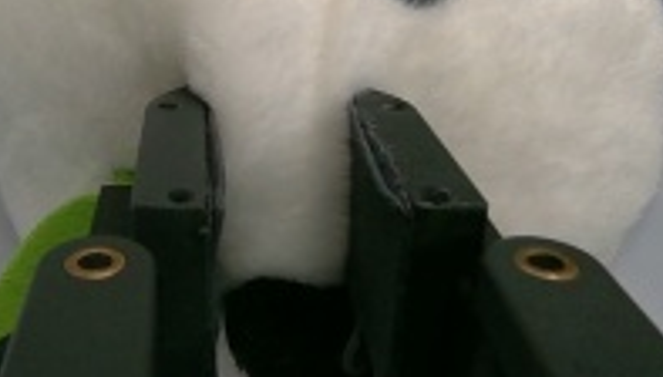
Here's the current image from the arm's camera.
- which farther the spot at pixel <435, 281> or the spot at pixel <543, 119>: The spot at pixel <543, 119>.
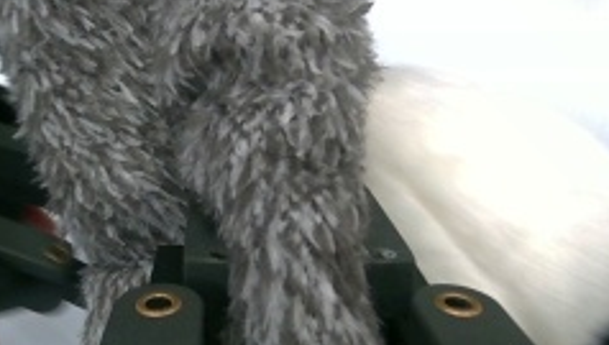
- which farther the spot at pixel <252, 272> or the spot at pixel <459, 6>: The spot at pixel <459, 6>.
